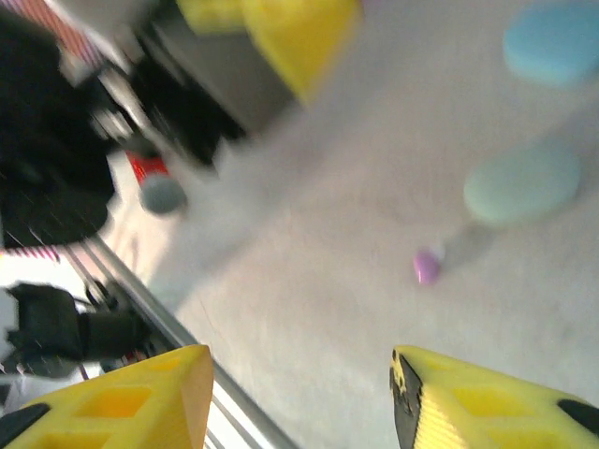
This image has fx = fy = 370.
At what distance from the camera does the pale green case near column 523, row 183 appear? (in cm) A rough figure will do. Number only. 21
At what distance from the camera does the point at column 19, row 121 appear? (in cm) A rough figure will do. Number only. 20
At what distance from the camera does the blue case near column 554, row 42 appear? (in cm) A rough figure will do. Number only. 21
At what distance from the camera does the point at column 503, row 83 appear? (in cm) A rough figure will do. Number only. 25
